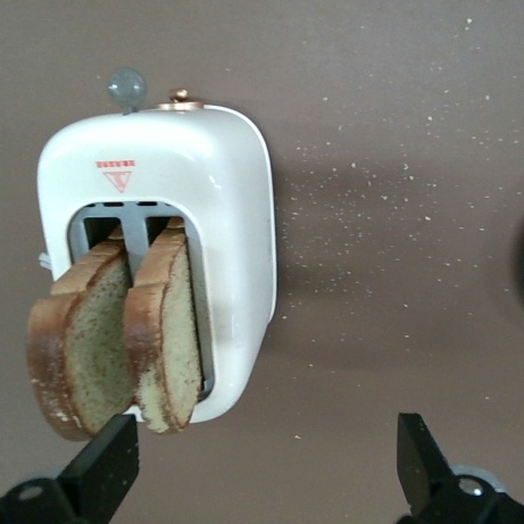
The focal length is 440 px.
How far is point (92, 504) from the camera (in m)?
0.117
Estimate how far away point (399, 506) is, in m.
0.542
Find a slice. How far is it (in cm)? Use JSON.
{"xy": [160, 331], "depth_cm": 22.2}
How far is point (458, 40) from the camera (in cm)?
36.6
